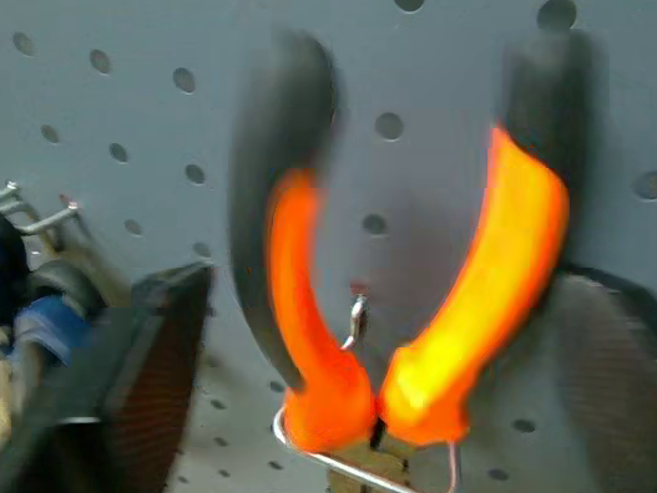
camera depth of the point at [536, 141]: 8.1 cm
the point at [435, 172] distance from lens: 11.0 cm
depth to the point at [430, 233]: 11.7 cm
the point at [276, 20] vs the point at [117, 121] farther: the point at [117, 121]
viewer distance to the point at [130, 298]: 7.8 cm
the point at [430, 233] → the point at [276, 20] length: 5.9 cm
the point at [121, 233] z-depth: 15.7 cm
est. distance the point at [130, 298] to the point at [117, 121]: 7.4 cm
